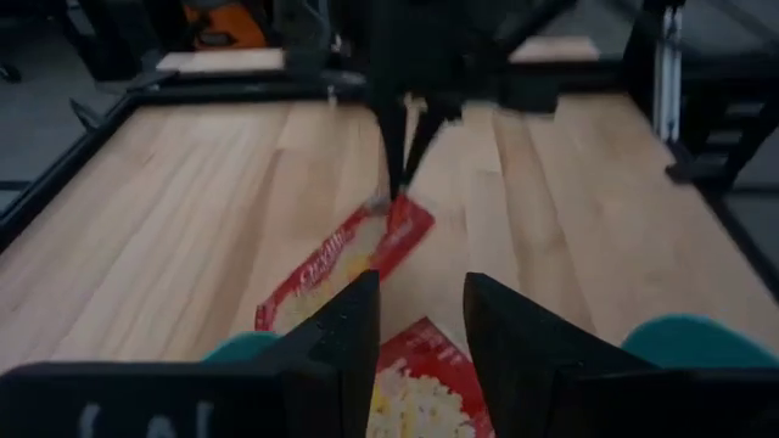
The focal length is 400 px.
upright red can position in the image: not in the image
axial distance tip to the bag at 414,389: 2.3 in
